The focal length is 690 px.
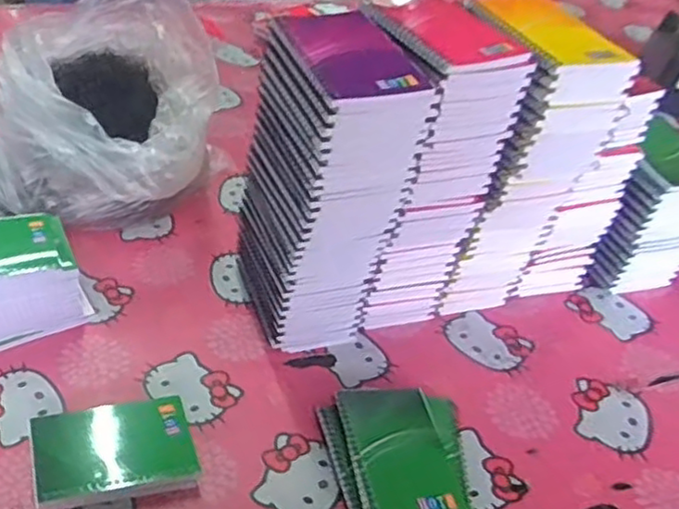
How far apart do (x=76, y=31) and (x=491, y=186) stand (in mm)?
507

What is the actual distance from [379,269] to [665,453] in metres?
0.32

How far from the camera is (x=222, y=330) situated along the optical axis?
27.25 inches

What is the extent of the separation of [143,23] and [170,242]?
10.16 inches

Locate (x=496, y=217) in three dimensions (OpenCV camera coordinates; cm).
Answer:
(14.3, -3.3, 70.8)

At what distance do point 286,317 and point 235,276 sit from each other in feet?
0.38

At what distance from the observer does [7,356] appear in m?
0.60

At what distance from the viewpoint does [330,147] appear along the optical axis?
0.53 m

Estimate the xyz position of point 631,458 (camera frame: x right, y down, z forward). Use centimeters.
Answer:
(26.5, 19.4, 70.0)

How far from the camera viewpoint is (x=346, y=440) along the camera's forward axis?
0.60m

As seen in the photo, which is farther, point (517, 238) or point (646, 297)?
point (646, 297)

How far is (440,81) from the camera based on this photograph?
57.1 cm

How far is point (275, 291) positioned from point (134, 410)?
0.605ft

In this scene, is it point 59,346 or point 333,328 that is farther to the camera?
point 333,328

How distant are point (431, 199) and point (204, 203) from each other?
0.32 metres

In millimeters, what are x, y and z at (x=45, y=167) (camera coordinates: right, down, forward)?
(-304, -91, 674)

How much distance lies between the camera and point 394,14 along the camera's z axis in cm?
62.5

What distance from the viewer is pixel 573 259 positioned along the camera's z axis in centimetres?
85.4

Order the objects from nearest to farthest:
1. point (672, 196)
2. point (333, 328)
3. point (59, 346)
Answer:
point (59, 346) → point (333, 328) → point (672, 196)

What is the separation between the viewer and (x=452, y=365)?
736 millimetres

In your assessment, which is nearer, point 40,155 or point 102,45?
point 40,155

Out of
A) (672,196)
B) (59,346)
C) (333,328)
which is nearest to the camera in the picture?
(59,346)

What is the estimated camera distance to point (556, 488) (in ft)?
2.14
